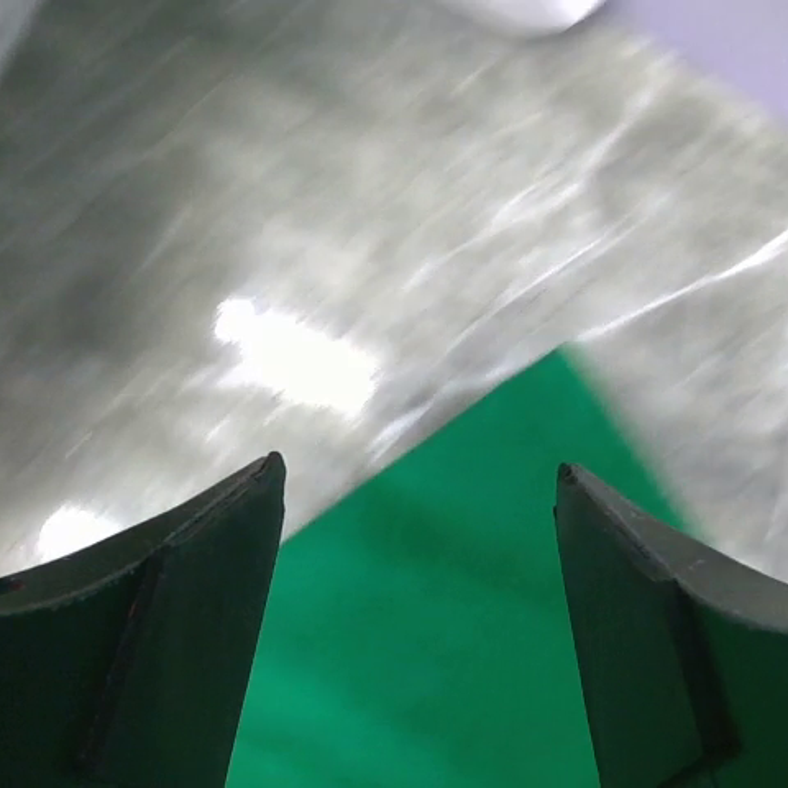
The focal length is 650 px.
How far is the green cloth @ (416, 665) from the end effector fingertips? (in centimeters) A rough figure will do. Reply in plain English.
=> It's 9 cm.
